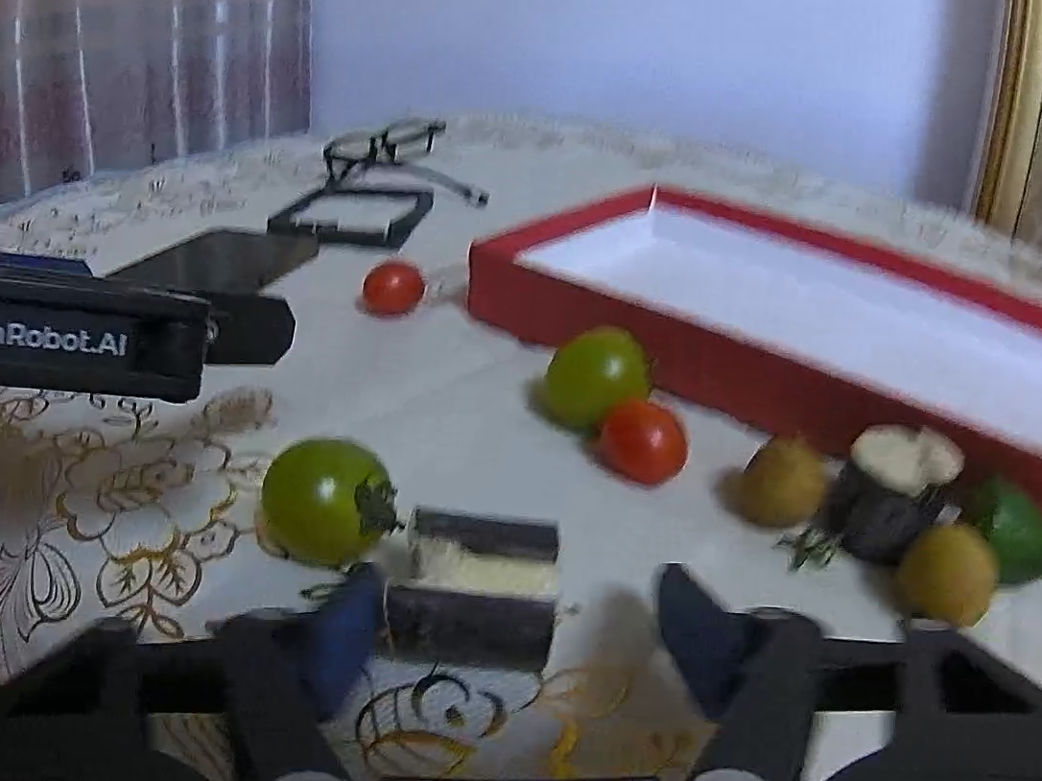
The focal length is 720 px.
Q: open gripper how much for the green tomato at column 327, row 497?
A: 35 millimetres
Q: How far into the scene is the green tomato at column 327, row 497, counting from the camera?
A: 171 millimetres
